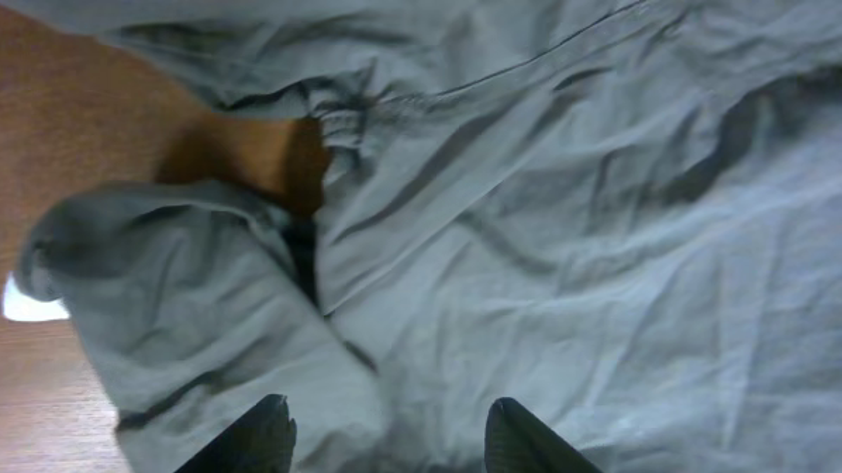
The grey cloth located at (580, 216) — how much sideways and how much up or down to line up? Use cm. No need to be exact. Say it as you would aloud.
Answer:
right: eight centimetres; up: one centimetre
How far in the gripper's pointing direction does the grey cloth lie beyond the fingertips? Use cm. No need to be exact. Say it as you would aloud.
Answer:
eleven centimetres
